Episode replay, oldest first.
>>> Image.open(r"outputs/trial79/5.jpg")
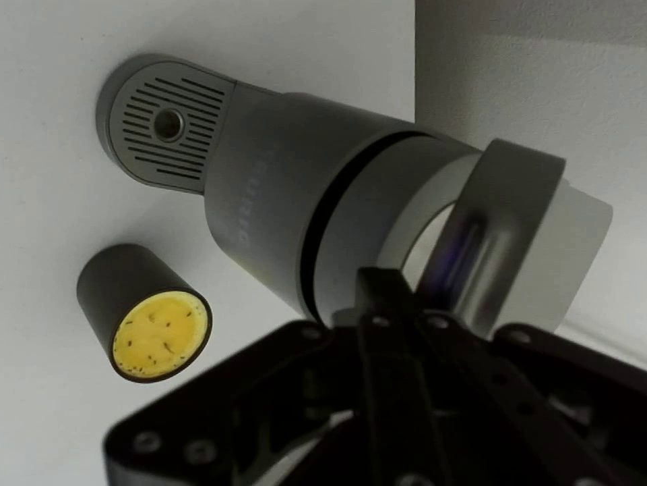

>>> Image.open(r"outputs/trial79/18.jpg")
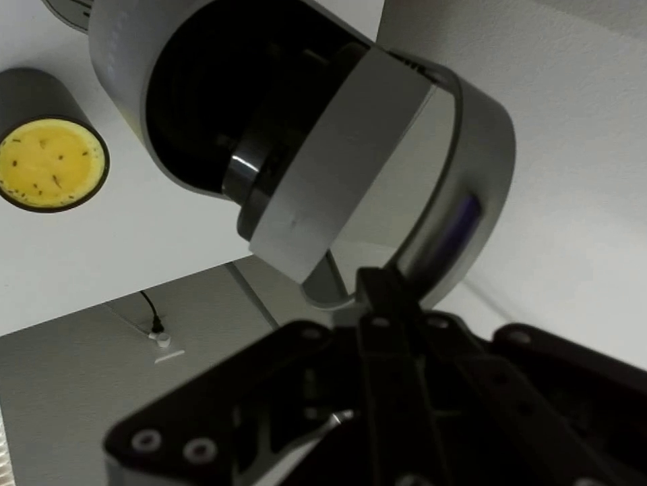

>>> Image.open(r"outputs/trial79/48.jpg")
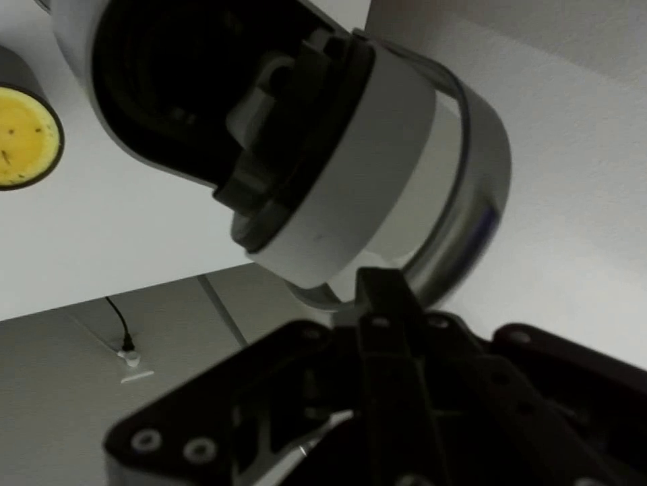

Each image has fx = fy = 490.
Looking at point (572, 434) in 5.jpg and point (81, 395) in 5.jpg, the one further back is point (81, 395) in 5.jpg.
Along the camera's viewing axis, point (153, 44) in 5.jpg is 41 centimeters out.
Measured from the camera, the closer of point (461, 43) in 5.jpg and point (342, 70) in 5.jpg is point (342, 70) in 5.jpg.
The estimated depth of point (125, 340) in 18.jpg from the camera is 109 centimeters.
